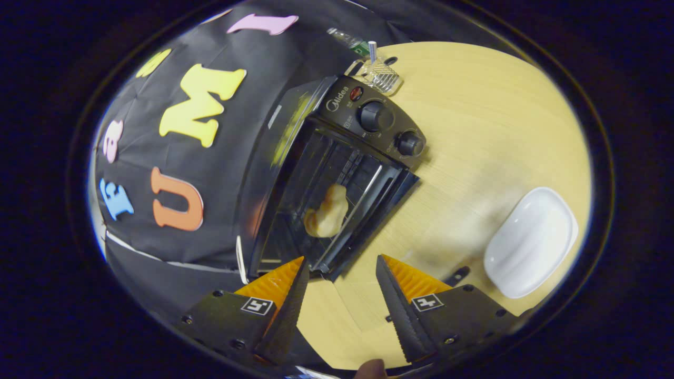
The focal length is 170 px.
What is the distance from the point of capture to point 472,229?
171 mm

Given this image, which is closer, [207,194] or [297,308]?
[297,308]

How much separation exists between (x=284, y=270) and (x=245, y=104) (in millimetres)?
638

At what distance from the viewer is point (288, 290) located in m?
0.086

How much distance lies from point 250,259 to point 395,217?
24.5cm

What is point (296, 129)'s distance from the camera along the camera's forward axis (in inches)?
5.76

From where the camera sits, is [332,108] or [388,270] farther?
[332,108]

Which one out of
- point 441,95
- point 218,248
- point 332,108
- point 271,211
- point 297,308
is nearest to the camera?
point 297,308

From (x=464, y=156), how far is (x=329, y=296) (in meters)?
0.429

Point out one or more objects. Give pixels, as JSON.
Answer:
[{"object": "bread", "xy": [327, 211]}, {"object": "open oven", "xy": [337, 173]}]

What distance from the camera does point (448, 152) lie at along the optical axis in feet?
0.729

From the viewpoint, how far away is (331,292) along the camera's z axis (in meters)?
0.337

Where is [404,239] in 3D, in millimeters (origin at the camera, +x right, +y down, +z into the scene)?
(109, 86, 253)

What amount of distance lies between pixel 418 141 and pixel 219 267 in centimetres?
96.5

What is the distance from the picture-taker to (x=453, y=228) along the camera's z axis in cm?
19.4

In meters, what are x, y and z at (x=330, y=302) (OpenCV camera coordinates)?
(-0.017, 0.299, 0.328)

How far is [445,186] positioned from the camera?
220 millimetres

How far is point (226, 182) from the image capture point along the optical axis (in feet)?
1.816
